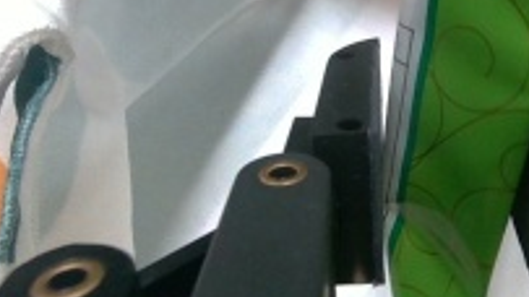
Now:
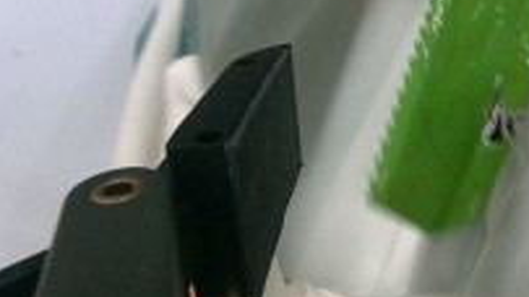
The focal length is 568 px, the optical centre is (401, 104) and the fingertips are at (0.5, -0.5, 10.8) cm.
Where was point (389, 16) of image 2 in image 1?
[313, 40]
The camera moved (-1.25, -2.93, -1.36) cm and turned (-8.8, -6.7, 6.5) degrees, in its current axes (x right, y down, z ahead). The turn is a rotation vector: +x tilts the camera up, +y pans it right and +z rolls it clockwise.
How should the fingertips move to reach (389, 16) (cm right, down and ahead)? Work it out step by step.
Same point in image 1: (313, 40)
Lens distortion: small
Without the rotation = (313, 40) rotated by (8.8, 6.7, -6.5) degrees = (367, -42)
Disparity in y = -42 - 16 = -58 px
Pixels from centre = -42 - 104 = -146 px
Depth = (focal length * move down - pixels from centre * move ahead) / disparity = (568 * (-2.93) - (-146) * (-1.36)) / (-58) = (-1664.24 - 198.56) / (-58) = -1862.8 / (-58) = 32.1 cm
Right of the camera = (x - centre x) * depth / focal length = (389 - 401) * 32.1 / 568 = -0.7 cm
Down from the camera = (y - centre y) * depth / focal length = (16 - 104) * 32.1 / 568 = -5.0 cm
Offset = (right, down, depth) - fingertips = (-0.7, -5.0, 32.1) - (0.5, -0.5, 10.8) = (-1.2, -4.5, 21.3) cm
If I closed now, would that point be between the fingertips? no
